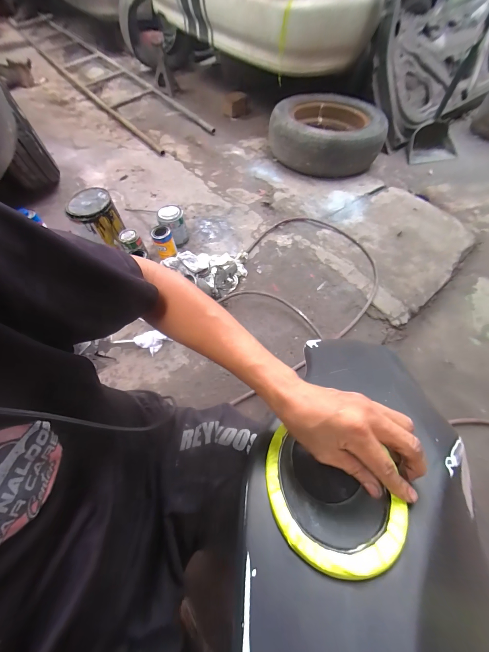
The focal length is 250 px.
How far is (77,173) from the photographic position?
1324 mm

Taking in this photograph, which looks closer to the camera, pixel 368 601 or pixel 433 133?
pixel 368 601

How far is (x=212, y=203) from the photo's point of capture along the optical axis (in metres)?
1.178

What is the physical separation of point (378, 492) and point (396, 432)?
6.3 centimetres

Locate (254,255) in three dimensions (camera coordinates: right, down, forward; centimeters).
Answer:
(4.1, -28.1, 101.3)

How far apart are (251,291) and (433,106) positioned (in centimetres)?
160.4

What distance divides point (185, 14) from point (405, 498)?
241.2cm

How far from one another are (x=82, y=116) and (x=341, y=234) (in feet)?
6.288

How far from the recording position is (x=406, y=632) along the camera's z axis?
19.1cm

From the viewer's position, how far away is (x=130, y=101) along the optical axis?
1.692 metres

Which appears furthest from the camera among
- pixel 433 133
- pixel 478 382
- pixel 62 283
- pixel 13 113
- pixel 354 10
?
pixel 433 133

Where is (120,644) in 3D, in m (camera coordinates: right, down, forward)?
(-0.148, 0.378, 0.300)

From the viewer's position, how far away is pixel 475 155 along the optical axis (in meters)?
1.421

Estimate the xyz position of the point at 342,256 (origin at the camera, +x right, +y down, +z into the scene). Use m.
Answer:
(0.385, -0.274, 1.001)

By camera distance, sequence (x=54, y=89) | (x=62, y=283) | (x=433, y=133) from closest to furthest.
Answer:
(x=62, y=283)
(x=433, y=133)
(x=54, y=89)

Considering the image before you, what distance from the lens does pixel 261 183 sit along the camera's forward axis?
1.271 metres

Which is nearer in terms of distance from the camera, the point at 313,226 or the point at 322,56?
the point at 313,226

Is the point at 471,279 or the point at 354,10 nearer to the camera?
the point at 471,279

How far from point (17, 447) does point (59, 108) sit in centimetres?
253.9

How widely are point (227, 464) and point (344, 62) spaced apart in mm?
1952

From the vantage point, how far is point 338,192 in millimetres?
1202

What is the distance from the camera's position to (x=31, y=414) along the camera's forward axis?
176 millimetres

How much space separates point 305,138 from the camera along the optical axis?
1.156m
